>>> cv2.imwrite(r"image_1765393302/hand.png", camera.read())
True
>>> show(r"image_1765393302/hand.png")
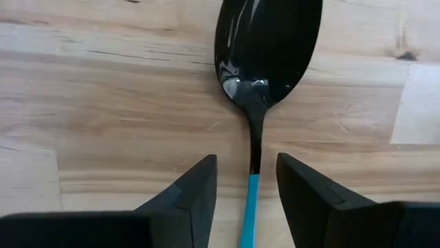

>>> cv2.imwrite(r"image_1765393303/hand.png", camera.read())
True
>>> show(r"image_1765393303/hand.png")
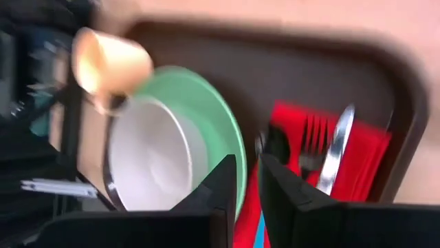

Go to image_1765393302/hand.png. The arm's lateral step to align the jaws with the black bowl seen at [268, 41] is 0.3 inches to the right.
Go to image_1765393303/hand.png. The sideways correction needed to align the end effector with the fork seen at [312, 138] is 3.1 inches to the right.
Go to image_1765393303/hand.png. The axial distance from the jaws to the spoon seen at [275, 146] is 4.8 inches.
